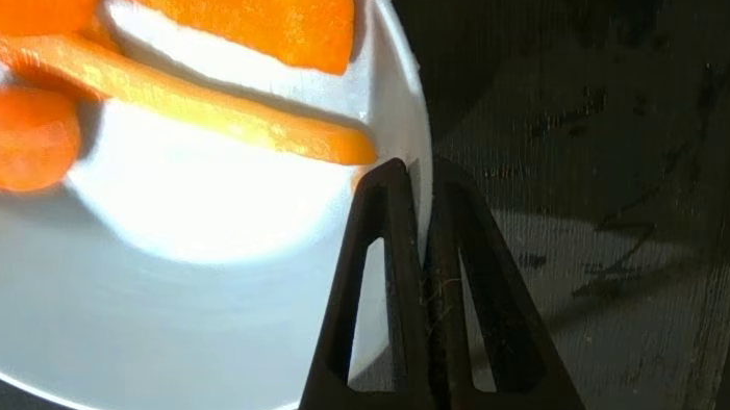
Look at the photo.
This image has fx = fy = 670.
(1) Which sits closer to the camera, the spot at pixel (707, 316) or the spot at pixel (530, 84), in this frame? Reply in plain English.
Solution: In this photo, of the spot at pixel (707, 316) and the spot at pixel (530, 84), the one closer to the camera is the spot at pixel (530, 84).
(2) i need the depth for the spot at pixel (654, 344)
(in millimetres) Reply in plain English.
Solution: The camera is separated from the spot at pixel (654, 344) by 176 millimetres.
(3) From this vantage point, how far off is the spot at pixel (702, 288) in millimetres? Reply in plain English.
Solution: The camera depth at the spot at pixel (702, 288) is 166 millimetres.
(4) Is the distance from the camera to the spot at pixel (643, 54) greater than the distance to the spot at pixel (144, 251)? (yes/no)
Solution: No.
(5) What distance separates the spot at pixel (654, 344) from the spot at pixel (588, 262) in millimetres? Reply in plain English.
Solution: The actual distance between the spot at pixel (654, 344) and the spot at pixel (588, 262) is close to 31 millimetres.
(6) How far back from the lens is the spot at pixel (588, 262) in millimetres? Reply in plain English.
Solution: The camera is separated from the spot at pixel (588, 262) by 168 millimetres.
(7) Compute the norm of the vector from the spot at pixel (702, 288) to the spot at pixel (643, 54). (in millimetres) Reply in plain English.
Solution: Going straight from the spot at pixel (702, 288) to the spot at pixel (643, 54) covers 64 millimetres.
